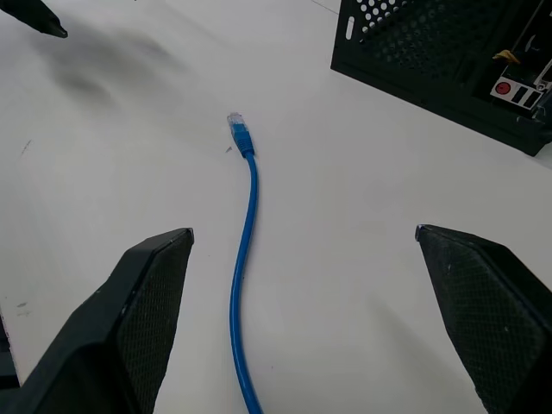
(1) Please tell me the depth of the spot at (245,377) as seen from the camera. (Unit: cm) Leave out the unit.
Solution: 14.6
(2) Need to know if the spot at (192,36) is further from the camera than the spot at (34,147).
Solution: Yes
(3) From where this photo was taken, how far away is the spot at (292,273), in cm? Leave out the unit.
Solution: 18.3
